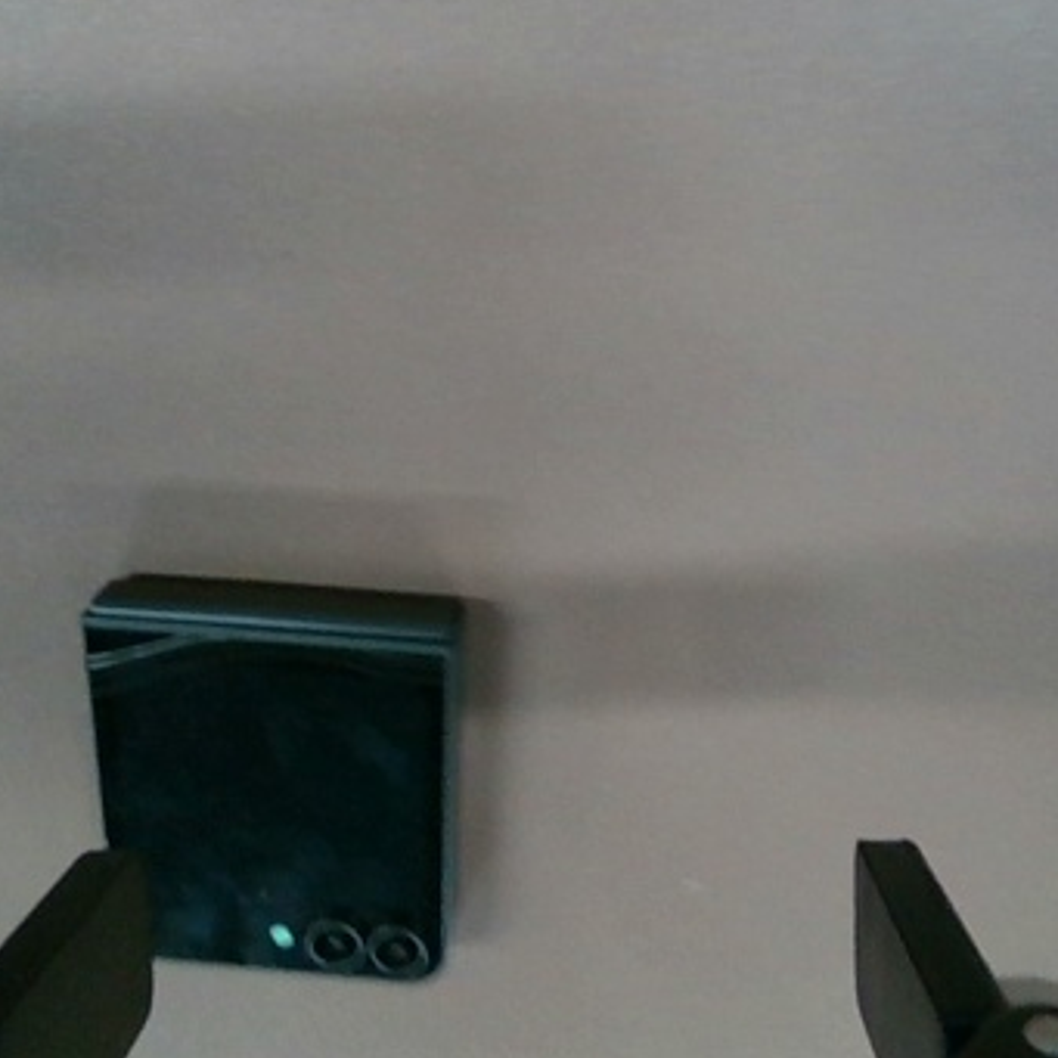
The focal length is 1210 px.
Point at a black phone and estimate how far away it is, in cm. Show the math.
Position in the image: (274, 721)
Opposite edges: (101, 770), (454, 783)
Span in pixels = √((454 − 101)² + (783 − 770)²) = 353 px
True span ≈ 6.8 cm
Distance = focal length × true span / span in pixels = 1210 × 6.8 / 353 = 23.3 cm
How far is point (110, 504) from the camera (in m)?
0.232
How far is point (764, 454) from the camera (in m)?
0.221
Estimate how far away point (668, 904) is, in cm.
25.3
